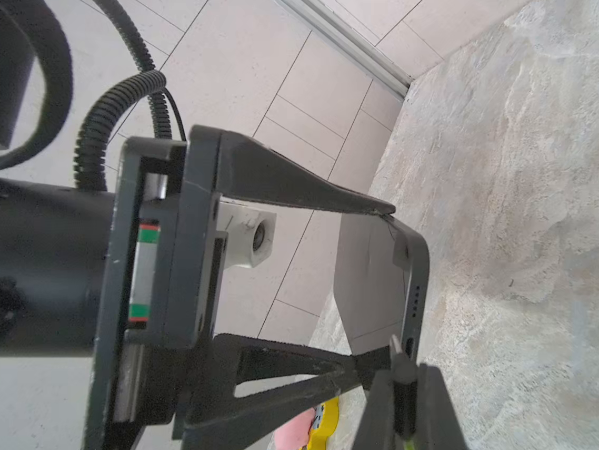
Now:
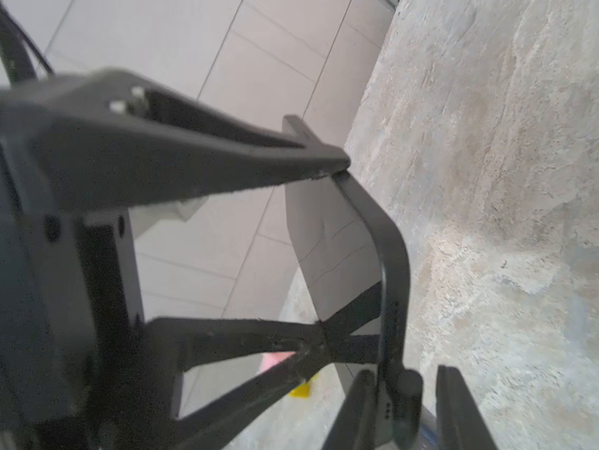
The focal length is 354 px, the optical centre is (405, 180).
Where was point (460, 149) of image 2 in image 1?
[466, 196]
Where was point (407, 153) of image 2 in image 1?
[419, 208]
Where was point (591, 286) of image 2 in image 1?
[588, 285]
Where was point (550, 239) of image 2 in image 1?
[549, 253]
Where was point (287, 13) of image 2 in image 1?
[312, 103]
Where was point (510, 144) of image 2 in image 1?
[509, 184]
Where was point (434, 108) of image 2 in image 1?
[442, 168]
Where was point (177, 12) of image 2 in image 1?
[222, 102]
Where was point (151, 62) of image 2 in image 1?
hidden
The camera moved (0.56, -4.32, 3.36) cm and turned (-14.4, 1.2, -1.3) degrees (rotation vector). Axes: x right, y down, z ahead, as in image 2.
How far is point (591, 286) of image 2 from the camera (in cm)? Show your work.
Match in image 1: (588, 285)
Lens distortion: small, but non-square pixels can throw off triangulation
Depth: about 17.4 cm
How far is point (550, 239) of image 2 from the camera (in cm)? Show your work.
Match in image 1: (549, 253)
Lens distortion: small
Without the rotation = (549, 253) rotated by (14.4, -1.2, 1.3) degrees = (537, 166)
Parallax in y = 166 - 239 = -73 px
Pixels from centre = 166 - 180 = -14 px
Depth = (focal length * move down - pixels from centre * move ahead) / parallax = (354 * (-4.32) - (-14) * 3.36) / (-73) = (-1529.28 - (-47.04)) / (-73) = -1482.24 / (-73) = 20.3 cm
